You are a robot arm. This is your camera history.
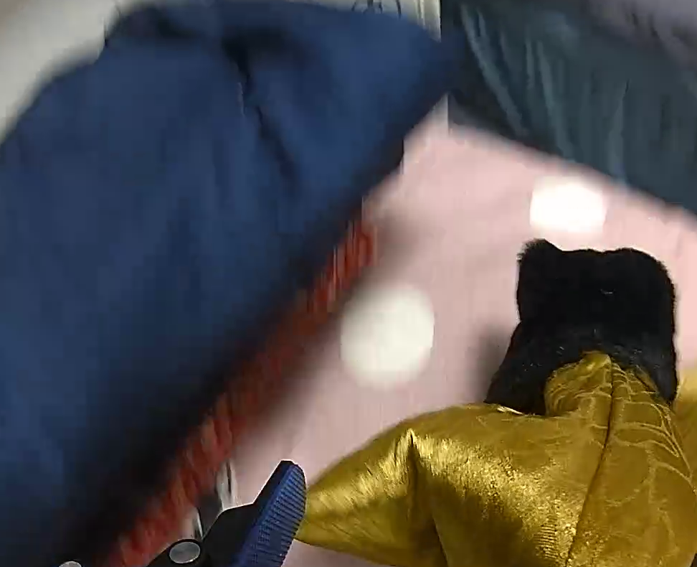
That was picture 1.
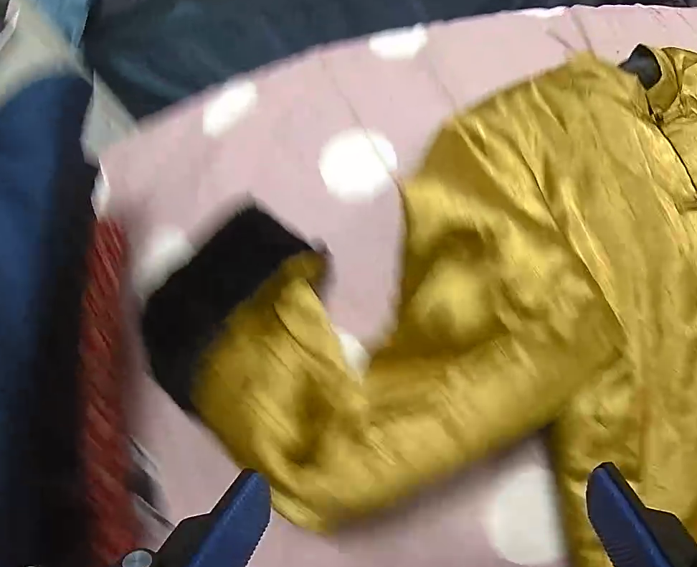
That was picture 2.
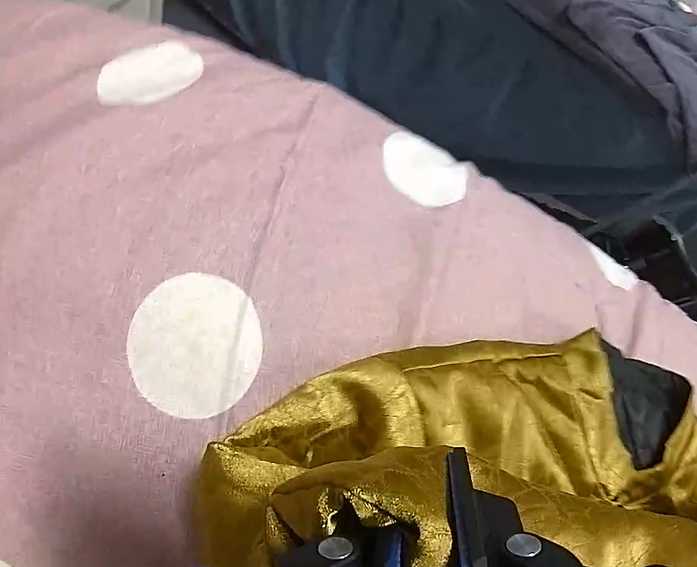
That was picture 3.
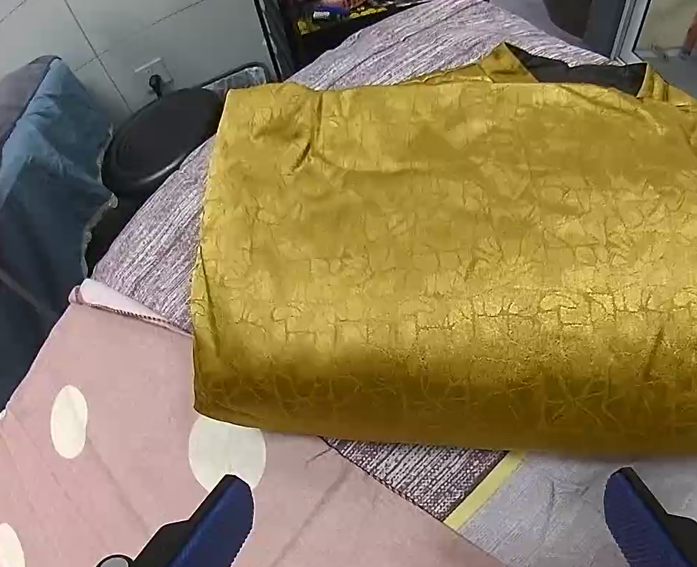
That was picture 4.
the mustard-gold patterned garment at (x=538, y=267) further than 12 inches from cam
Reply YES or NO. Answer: NO
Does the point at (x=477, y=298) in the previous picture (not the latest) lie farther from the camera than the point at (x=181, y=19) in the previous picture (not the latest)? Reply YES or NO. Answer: NO
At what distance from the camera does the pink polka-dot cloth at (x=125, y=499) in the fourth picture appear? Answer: ~12.5 inches
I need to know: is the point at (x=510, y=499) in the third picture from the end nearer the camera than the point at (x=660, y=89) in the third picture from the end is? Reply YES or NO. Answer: YES
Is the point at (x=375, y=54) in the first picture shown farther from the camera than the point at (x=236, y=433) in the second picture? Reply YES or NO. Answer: NO
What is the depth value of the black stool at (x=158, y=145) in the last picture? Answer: ~36.0 inches
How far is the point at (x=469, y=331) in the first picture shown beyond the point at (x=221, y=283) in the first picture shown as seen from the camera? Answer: ~5.5 inches
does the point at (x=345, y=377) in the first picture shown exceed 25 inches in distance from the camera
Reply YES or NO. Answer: NO
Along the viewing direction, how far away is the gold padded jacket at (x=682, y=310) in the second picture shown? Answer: ~11.9 inches
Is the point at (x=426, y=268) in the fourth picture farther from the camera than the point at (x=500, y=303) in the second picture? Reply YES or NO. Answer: NO
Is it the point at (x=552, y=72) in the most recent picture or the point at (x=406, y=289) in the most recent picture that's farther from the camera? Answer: the point at (x=552, y=72) in the most recent picture
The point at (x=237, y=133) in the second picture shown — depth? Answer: ~19.3 inches
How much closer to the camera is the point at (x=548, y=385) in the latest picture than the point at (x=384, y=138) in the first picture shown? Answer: 1.6 inches
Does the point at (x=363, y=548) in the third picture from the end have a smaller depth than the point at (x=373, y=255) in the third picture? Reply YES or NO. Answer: NO
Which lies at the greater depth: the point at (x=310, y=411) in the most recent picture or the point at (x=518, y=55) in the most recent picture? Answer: the point at (x=518, y=55) in the most recent picture
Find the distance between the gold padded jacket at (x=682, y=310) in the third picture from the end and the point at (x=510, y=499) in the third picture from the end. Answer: ~8.8 inches
